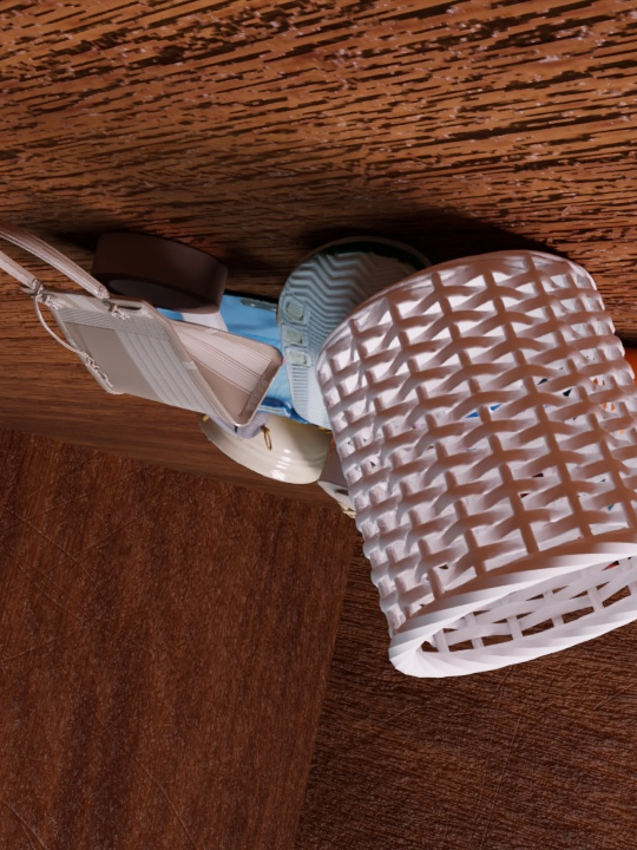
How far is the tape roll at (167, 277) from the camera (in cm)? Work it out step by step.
Edge pixels: (93, 257), (224, 288)
True size parallel to the image plane ≈ 9.9 cm
Size in the image = √((224 − 93)² + (288 − 257)²) = 135 px
Focal length ≈ 1080 px
Distance from the camera = focal length × true size / size in the image = 1080 × 9.9 / 135 = 79.2 cm
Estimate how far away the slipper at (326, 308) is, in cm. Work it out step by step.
Edge pixels: (404, 243), (298, 415)
True size parallel to the image plane ≈ 14.1 cm
Size in the image = √((404 − 298)² + (415 − 243)²) = 202 px
Distance from the camera = focal length × true size / size in the image = 1080 × 14.1 / 202 = 75.4 cm
